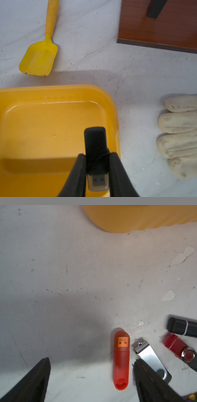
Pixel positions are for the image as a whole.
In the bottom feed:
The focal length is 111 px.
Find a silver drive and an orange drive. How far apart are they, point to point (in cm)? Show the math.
Silver drive: at (146, 354), depth ≈ 12.9 cm
Orange drive: at (120, 359), depth ≈ 12.2 cm
Offset across the image ≈ 3.2 cm
Depth offset = 12.9 − 12.2 = 0.7 cm
Straight-line distance = √(offset across the image² + depth offset²) = √(3.2² + 0.7²) = 3.3 cm
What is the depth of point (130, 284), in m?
0.128
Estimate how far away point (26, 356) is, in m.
0.123
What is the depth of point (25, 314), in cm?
12.0
